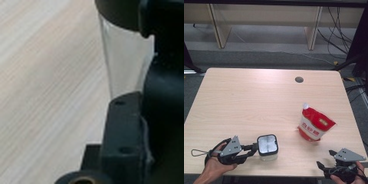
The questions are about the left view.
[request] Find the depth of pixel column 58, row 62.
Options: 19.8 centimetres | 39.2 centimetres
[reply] 19.8 centimetres
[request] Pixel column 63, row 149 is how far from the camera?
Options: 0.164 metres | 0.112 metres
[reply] 0.164 metres
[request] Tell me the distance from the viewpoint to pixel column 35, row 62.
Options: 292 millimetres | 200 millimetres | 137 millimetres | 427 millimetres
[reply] 200 millimetres
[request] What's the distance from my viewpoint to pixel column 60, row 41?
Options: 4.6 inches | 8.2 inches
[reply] 8.2 inches
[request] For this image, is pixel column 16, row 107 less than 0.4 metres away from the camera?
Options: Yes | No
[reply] Yes
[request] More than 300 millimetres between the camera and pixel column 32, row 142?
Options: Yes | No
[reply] No
